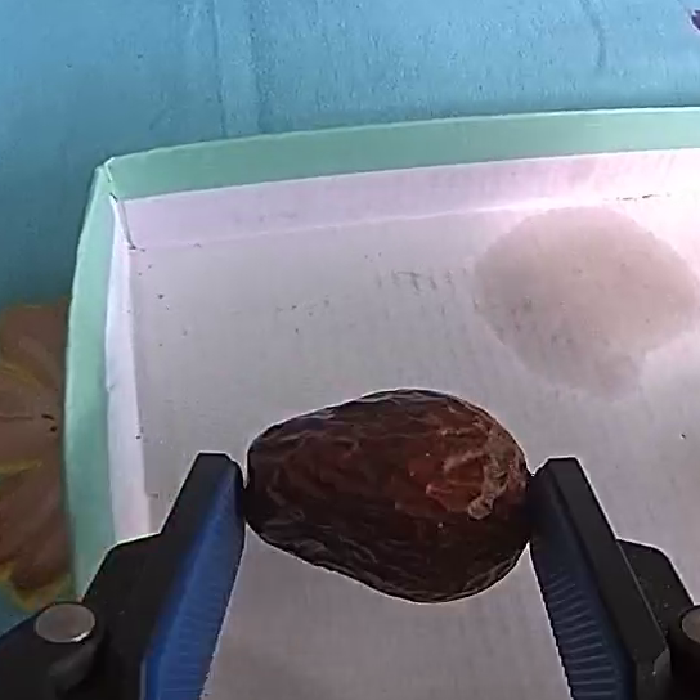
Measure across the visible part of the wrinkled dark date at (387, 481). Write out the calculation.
True size ~ 3.1 cm
Edge pixels: (385, 594), (389, 391)
Apparent size = sqrt((389 - 385)**2 + (594 - 391)**2) = 203 px
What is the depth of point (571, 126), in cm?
18.3
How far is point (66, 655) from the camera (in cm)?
7.0
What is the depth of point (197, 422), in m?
0.16
